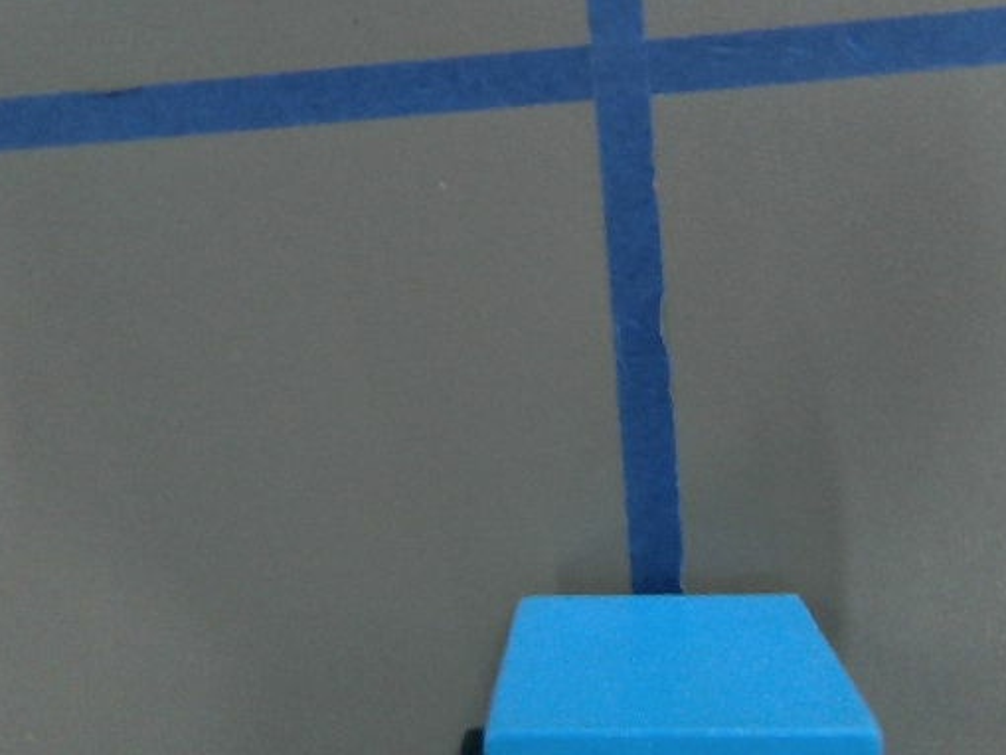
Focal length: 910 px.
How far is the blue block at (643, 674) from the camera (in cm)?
13.2
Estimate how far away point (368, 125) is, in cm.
17.0
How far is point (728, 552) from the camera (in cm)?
16.9
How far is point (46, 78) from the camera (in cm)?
17.3
